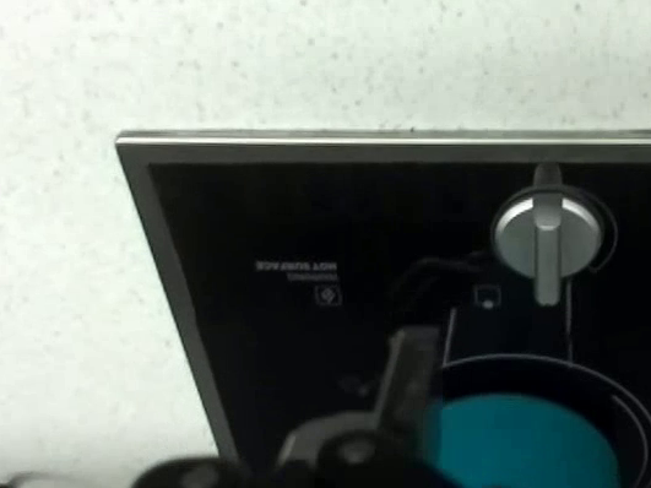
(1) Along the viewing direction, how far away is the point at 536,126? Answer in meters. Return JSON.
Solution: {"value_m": 0.332}
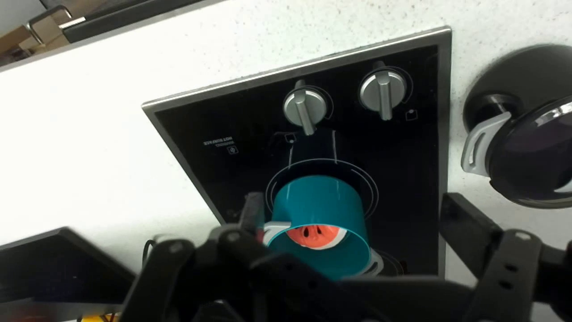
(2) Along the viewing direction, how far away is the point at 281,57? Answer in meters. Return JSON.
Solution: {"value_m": 0.303}
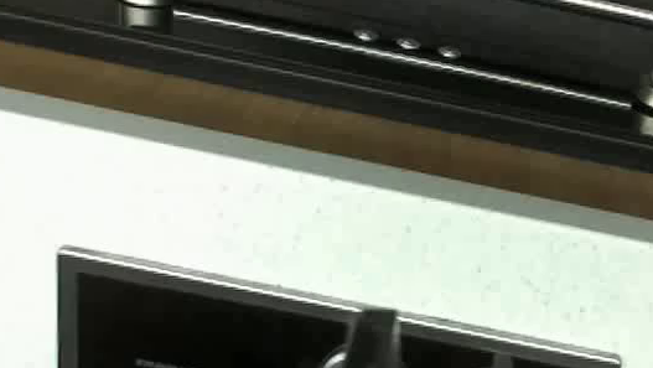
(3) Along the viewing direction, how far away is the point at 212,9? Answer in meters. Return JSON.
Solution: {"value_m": 0.666}
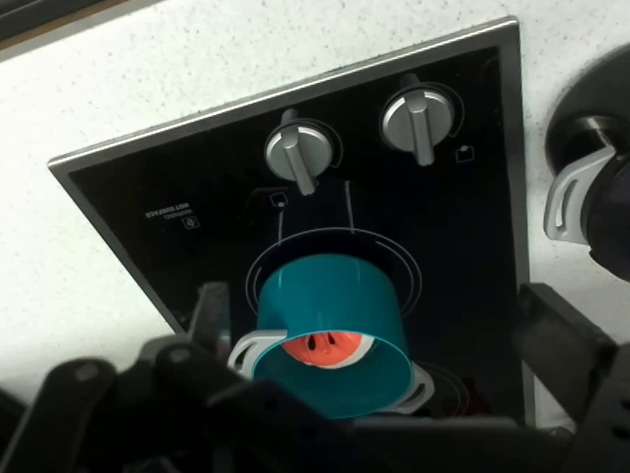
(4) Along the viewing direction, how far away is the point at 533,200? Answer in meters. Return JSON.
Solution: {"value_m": 0.390}
